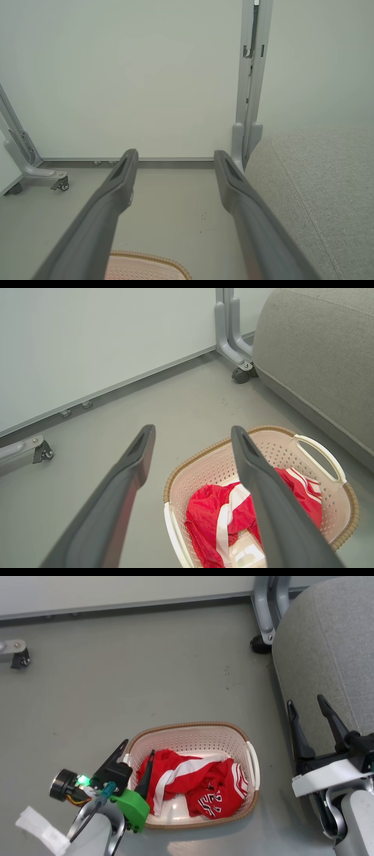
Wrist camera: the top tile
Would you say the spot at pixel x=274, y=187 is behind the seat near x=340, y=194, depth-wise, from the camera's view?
Yes

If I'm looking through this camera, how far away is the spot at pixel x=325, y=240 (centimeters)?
24.7

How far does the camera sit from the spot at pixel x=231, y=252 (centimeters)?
56.1

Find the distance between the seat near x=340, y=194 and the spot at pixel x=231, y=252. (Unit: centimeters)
38.1

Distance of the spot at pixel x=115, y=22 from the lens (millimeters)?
591

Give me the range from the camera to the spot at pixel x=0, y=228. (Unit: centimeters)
64.5

